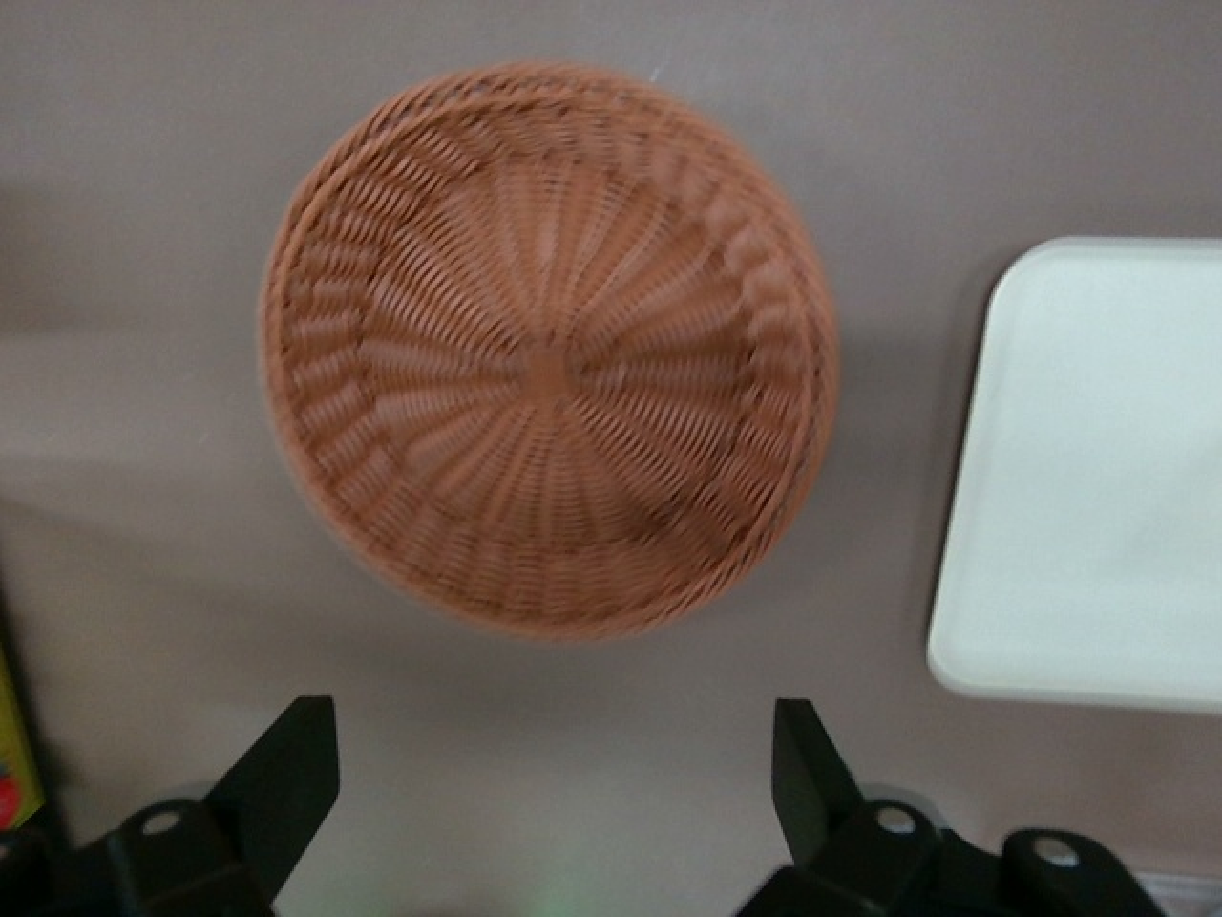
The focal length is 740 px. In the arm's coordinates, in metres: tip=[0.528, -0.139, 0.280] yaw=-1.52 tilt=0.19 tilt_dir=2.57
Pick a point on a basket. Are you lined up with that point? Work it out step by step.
Basket: at (550, 348)
Where the gripper would land: (644, 412)
Offset right in the picture ≈ -0.051 m
Offset up in the picture ≈ 0.036 m
Picture right, in the arm's axes = (cos(yaw), sin(yaw)) = (cos(-1.52), sin(-1.52)) = (0.051, -0.999)
Picture up, in the arm's axes = (-sin(yaw), cos(yaw)) = (0.999, 0.051)
Move = offset right × picture right + offset up × picture up = -0.051 × (0.051, -0.999) + 0.036 × (0.999, 0.051) = (0.033, 0.053) m
Target = tip + move = (0.528, -0.139) + (0.033, 0.053) = (0.561, -0.086) m
Length of the move = √(0.033² + 0.053²) = 0.062 m
Lined up (within 0.02 m)? 0.062 ≥ 0.02, so no
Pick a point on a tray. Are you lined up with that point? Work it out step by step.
Tray: at (1098, 480)
Where the gripper would land: (644, 412)
Offset right in the picture ≈ 0.253 m
Offset up in the picture ≈ -0.037 m
Picture right, in the arm's axes = (cos(yaw), sin(yaw)) = (cos(-1.52), sin(-1.52)) = (0.051, -0.999)
Picture up, in the arm's axes = (-sin(yaw), cos(yaw)) = (0.999, 0.051)
Move = offset right × picture right + offset up × picture up = 0.253 × (0.051, -0.999) + (-0.037) × (0.999, 0.051) = (-0.024, -0.255) m
Target = tip + move = (0.528, -0.139) + (-0.024, -0.255) = (0.504, -0.394) m
Length of the move = √((-0.024)² + (-0.255)²) = 0.256 m
Lined up (within 0.02 m)? 0.256 ≥ 0.02, so no
